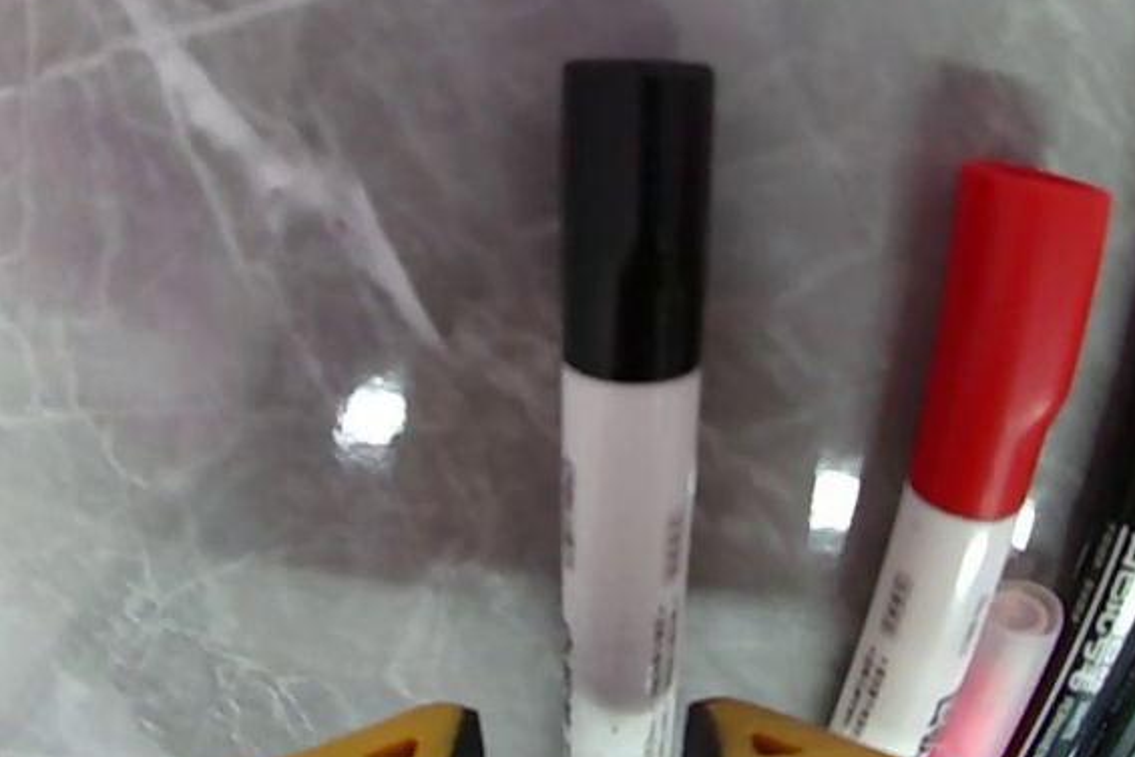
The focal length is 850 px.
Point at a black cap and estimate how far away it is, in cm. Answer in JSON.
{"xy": [639, 117], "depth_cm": 7.3}
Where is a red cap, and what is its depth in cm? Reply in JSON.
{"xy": [1029, 227], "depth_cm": 7.6}
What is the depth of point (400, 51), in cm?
8.8
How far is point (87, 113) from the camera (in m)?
0.091
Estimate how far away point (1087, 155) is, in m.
0.088
